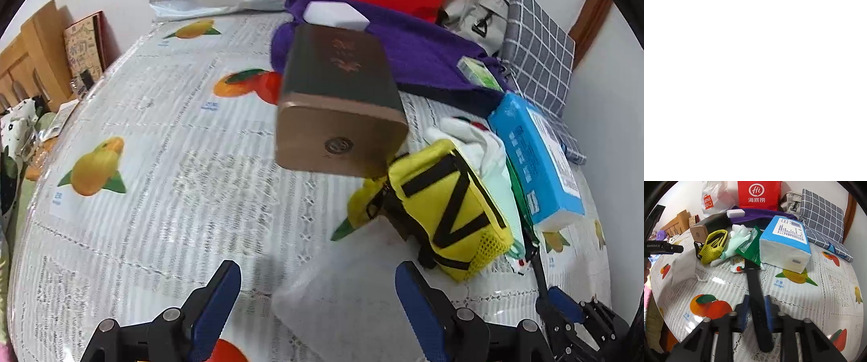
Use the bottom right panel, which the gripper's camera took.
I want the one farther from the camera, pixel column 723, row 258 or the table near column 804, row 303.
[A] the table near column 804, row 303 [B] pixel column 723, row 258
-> B
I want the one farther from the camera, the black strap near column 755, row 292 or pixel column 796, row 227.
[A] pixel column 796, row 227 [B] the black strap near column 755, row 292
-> A
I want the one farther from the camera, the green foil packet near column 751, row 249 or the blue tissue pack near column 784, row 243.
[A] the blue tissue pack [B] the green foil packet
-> B
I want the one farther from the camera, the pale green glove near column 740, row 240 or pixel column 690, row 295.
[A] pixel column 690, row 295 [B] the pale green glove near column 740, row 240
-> B
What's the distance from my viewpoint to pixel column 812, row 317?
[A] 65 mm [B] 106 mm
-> B
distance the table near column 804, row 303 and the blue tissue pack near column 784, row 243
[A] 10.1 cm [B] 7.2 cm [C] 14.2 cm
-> A
